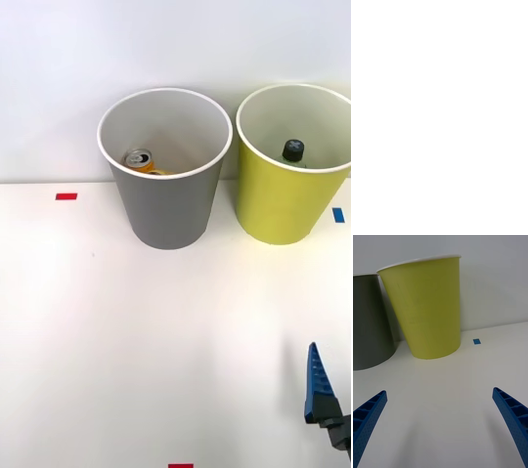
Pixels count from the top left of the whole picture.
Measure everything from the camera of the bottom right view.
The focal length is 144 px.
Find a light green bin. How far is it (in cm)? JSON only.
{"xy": [427, 308], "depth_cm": 32.3}
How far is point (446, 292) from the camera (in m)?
0.322
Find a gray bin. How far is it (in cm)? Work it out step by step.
Position in the image: (369, 322)
Edge pixels: (374, 274), (374, 365)
Size in pixels = 365 - 274 = 91 px
True size ≈ 24.3 cm
Depth = focal length · true size / size in pixels = 144 · 24.3 / 91 = 38.5 cm
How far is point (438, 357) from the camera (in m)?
0.395
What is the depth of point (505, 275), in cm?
45.5
